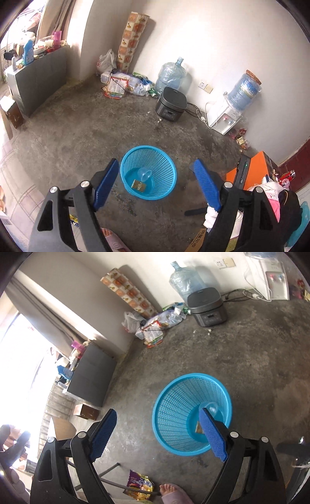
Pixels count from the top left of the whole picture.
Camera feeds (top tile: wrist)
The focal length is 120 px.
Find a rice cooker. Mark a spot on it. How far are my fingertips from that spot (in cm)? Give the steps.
Where the fingertips would meet: pixel (154, 161), depth ≈ 13.1 cm
Rice cooker: pixel (171, 103), depth ≈ 91.1 cm
Ahead = object depth − fingertip depth = 91.1 − 13.1 = 78.0 cm
Right of the fingertips ≈ 13.1 cm
Down from the fingertips ≈ -24.6 cm
Straight-line distance = √(ahead² + right² + down²) = √(78.0² + 13.1² + (-24.6)²) = 82.8 cm
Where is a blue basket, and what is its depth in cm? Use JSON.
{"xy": [164, 174], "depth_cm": 57.9}
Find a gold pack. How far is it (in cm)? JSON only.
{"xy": [139, 185], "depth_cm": 59.2}
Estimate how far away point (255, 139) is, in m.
1.368
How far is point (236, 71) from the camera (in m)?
0.955
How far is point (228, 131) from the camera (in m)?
1.250
